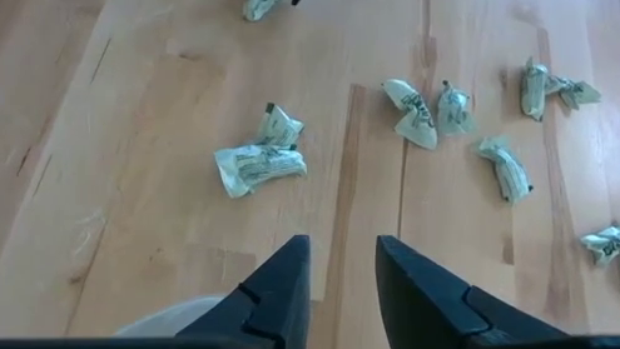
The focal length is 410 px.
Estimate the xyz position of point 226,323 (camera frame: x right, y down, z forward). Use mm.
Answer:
(-13, 23, 61)

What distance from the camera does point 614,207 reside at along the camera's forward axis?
0.312 m

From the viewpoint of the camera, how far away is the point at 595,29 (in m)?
0.383

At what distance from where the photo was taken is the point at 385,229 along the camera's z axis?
0.869 feet

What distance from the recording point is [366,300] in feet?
0.806

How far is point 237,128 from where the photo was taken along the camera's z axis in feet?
0.878

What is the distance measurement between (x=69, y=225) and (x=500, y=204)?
0.278 m

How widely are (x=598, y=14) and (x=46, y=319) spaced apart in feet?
1.662

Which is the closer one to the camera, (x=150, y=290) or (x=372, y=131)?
(x=150, y=290)

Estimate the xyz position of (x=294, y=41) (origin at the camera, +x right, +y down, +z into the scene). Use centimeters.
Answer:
(-1.1, -9.7, 30.1)

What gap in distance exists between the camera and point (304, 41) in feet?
0.995

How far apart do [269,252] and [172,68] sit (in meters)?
0.138

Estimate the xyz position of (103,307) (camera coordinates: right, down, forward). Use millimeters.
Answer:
(-110, 71, 214)

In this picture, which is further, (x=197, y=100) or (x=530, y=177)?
(x=530, y=177)

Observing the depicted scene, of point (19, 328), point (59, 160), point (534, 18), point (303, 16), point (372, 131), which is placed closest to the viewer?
point (19, 328)

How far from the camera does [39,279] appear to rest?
21.2 cm

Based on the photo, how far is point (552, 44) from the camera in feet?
1.188

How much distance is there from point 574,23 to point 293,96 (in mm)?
288

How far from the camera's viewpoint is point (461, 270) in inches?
10.47

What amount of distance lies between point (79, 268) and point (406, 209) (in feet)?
0.653

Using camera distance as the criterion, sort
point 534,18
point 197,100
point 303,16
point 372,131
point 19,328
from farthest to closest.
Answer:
point 534,18
point 303,16
point 372,131
point 197,100
point 19,328

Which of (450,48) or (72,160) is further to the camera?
(450,48)

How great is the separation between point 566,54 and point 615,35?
7.2cm
